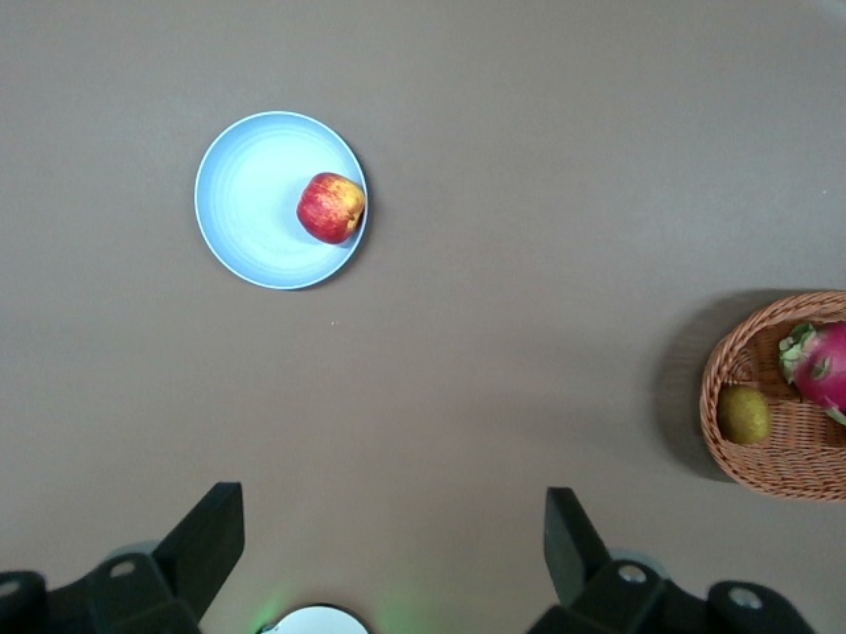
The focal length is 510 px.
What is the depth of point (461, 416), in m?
0.646
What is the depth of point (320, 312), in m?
0.627
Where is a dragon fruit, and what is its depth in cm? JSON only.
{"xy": [812, 353], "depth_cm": 54.5}
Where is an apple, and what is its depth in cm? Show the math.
Position in the image: (331, 208)
Edge pixels: (316, 236), (345, 177)
Apparent span = √((345 − 316)² + (236 − 177)²) = 66 px
True span ≈ 7.1 cm
Depth = focal length × true span / apparent span = 510 × 7.1 / 66 = 54.9 cm
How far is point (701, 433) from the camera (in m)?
0.647
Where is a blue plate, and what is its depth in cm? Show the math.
Position in the image: (257, 168)
Edge pixels: (281, 112), (281, 288)
Apparent span = 288 − 112 = 176 px
True span ≈ 19.9 cm
Depth = focal length × true span / apparent span = 510 × 19.9 / 176 = 57.7 cm
